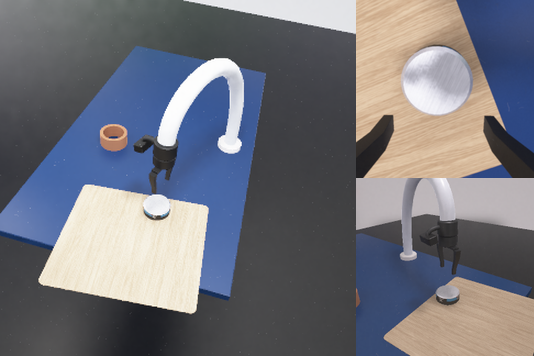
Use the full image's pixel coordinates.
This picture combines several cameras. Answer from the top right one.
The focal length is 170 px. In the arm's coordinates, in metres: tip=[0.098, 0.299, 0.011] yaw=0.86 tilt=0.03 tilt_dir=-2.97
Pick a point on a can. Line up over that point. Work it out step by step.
Can: pixel (437, 80)
Going straight down, the gripper lands at: (440, 87)
Gap right in the picture ≈ -0.003 m
Gap up in the picture ≈ 0.008 m
Picture right, in the arm's axes = (cos(yaw), sin(yaw)) = (cos(0.86), sin(0.86)) = (0.652, 0.758)
Picture up, in the arm's axes = (-sin(yaw), cos(yaw)) = (-0.758, 0.652)
Move = gap right × picture right + gap up × picture up = -0.003 × (0.652, 0.758) + 0.008 × (-0.758, 0.652) = (-0.008, 0.003) m
New position = tip + move = (0.098, 0.299) + (-0.008, 0.003) = (0.090, 0.302) m
Length of the move = √((-0.008)² + 0.003²) = 0.009 m
Lined up before the move (within 0.02 m)? 0.009 < 0.02, so yes
